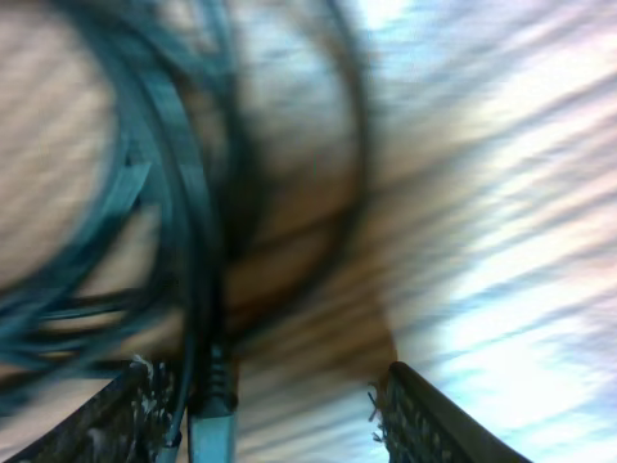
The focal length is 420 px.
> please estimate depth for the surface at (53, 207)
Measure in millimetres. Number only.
93
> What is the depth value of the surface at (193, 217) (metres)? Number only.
0.092
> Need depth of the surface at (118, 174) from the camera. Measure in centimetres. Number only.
9.1
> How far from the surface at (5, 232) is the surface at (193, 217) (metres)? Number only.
0.047
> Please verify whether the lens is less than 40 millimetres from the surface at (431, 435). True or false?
false
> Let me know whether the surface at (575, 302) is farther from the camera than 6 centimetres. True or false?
true
